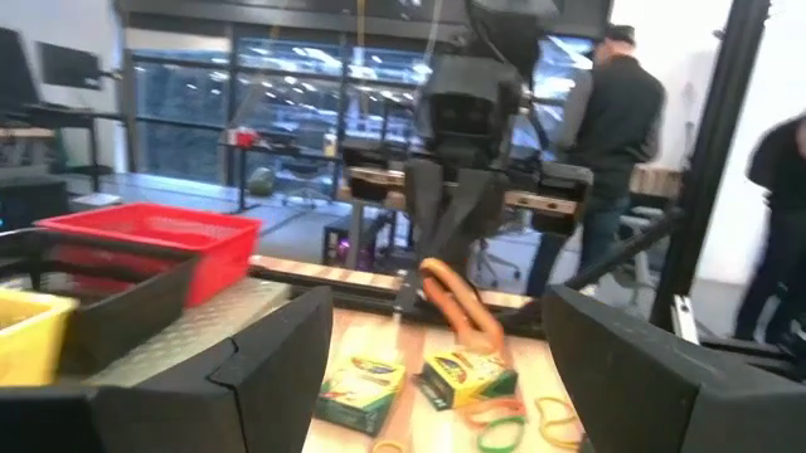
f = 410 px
Operator: Along the gripper's forward direction, how far do the fingertips have left to the yellow basket at (34, 313)?
Robot: About 8.6 centimetres
Operator: Euclidean distance, fingertips → the black basket at (130, 300)?
Robot: About 22.5 centimetres
Operator: Could you tell me the side and height adjustment to line the gripper up with the yellow basket at (34, 313)?
Robot: 20.4 centimetres left, 5.7 centimetres down
